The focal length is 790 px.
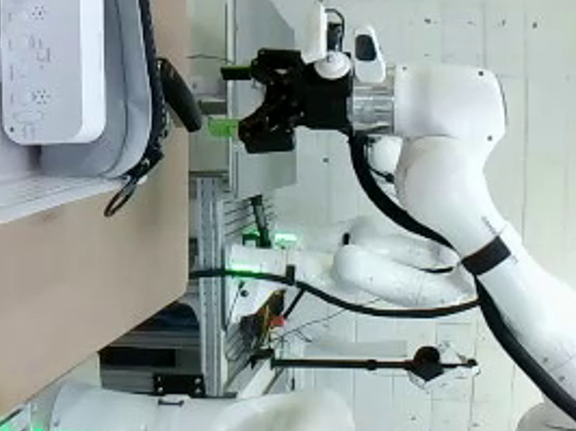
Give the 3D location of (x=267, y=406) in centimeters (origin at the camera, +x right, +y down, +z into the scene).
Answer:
(-2.4, 24.3, 98.4)

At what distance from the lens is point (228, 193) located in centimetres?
203.8

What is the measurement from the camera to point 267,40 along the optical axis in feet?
7.59

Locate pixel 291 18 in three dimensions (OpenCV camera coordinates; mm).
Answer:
(28, -896, 3505)

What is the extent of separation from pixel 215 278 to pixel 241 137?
3.955ft

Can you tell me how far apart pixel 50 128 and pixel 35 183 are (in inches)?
1.72

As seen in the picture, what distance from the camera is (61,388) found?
40.31 inches

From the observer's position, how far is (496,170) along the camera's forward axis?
3427 mm

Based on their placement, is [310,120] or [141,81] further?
[310,120]

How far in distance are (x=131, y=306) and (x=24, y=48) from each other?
38.6 cm

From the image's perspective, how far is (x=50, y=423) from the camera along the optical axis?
38.55 inches

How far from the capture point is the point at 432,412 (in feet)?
11.69

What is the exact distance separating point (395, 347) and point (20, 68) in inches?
114.73

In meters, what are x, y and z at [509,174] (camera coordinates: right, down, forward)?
(0.990, -0.195, 3.414)

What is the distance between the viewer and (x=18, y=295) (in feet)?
2.00

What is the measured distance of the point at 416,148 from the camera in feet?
2.89

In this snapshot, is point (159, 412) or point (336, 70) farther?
point (159, 412)

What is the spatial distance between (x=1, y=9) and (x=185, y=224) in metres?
0.55

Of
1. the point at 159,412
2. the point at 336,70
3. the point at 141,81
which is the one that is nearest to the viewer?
the point at 141,81

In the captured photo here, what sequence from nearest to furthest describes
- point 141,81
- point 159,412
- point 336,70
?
1. point 141,81
2. point 336,70
3. point 159,412

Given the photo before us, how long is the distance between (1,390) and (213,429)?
433 mm

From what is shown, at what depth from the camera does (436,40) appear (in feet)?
11.13
